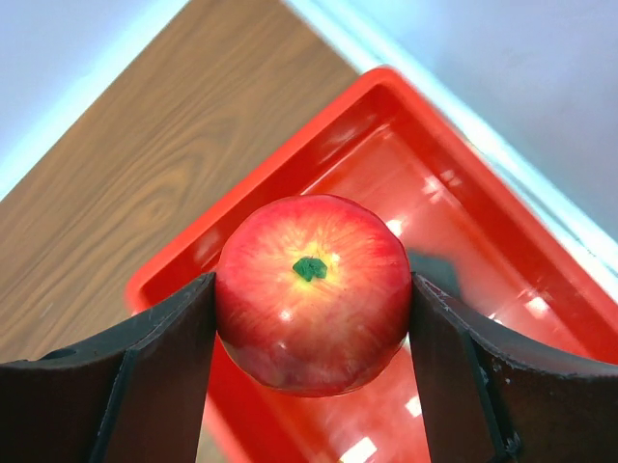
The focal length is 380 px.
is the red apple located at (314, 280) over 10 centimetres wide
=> no
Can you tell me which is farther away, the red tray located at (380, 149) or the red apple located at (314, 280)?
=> red tray
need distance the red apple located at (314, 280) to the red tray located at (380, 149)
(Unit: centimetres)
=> 27.5
